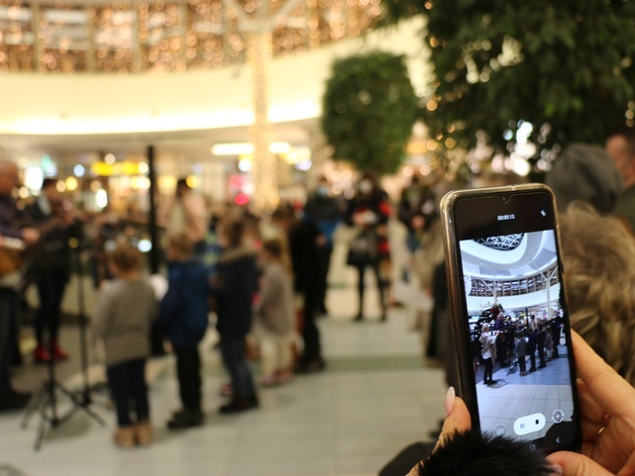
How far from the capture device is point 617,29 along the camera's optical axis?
2.92 metres

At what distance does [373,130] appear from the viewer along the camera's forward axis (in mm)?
12985

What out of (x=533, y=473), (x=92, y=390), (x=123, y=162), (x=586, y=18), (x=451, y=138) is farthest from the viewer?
(x=123, y=162)

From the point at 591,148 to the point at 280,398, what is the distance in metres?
3.63

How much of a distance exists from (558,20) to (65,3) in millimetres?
23017

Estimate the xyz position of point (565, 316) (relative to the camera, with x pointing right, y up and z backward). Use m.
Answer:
(0.40, -0.13, -1.11)

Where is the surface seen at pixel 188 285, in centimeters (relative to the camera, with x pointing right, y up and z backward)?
(-92, -34, -505)

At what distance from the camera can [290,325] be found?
610 cm

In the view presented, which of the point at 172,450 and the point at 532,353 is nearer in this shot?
the point at 532,353

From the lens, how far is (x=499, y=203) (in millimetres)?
1103

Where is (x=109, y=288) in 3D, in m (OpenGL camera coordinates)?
(-1.42, -0.35, -4.84)

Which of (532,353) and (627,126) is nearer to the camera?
(532,353)

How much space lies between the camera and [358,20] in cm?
1897

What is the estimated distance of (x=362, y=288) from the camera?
8850 mm

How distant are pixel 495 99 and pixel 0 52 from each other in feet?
72.7

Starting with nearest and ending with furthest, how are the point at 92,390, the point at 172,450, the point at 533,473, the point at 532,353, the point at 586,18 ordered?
1. the point at 533,473
2. the point at 532,353
3. the point at 586,18
4. the point at 172,450
5. the point at 92,390

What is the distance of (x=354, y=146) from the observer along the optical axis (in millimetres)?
13199

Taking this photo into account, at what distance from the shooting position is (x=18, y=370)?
6870mm

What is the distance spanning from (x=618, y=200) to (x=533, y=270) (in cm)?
246

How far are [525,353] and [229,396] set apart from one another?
4.86 meters

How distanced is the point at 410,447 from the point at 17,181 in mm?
5218

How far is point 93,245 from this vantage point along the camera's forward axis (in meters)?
7.25

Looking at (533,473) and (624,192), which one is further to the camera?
(624,192)
